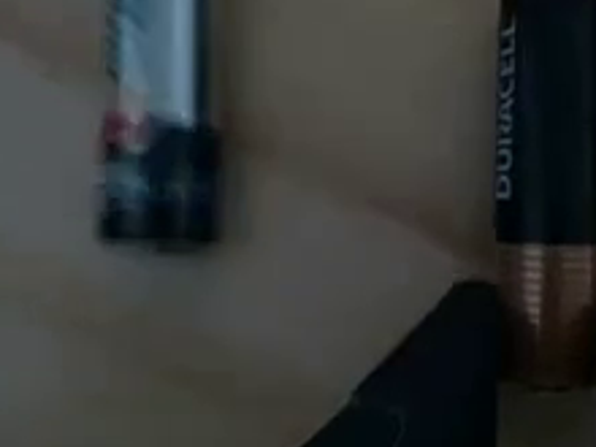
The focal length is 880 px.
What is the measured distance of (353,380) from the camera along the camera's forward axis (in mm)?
114

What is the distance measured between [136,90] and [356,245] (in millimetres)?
33

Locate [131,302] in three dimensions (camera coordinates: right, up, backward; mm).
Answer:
(-21, -10, -120)

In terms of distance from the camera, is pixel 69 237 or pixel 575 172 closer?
pixel 575 172

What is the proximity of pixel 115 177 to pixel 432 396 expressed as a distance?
2.15 inches

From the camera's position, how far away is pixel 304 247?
0.116 m

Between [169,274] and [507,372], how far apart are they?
1.80 inches

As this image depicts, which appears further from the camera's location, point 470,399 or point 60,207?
point 60,207

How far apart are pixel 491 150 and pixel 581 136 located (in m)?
0.018

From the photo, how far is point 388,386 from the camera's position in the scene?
0.076 meters

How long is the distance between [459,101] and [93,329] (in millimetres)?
56

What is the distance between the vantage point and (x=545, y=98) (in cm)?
9.5

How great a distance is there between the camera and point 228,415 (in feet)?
0.382

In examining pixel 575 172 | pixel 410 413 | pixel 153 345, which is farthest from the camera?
pixel 153 345

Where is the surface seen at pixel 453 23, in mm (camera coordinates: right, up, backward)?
(21, 27, -114)

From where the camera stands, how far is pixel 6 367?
0.122 m

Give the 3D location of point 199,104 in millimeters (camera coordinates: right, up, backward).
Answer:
(-12, 15, -111)

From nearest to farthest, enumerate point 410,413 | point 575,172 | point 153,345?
1. point 410,413
2. point 575,172
3. point 153,345

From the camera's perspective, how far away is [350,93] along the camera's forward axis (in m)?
0.116

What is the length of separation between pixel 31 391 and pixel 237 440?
0.027 meters

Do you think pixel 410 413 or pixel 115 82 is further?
pixel 115 82

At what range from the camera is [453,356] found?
0.081m

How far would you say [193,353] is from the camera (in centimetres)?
11.8
